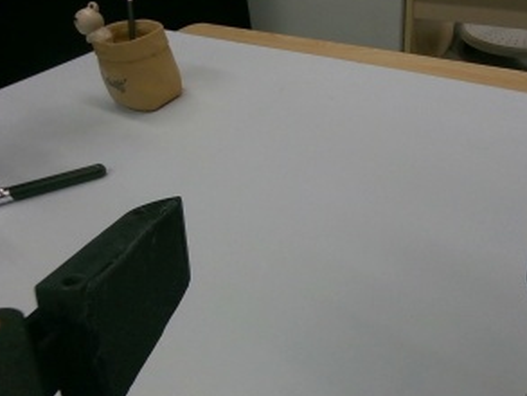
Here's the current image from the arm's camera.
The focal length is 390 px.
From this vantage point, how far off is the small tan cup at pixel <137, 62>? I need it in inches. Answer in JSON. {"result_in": 15.5}
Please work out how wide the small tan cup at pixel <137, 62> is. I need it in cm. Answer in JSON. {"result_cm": 7.6}
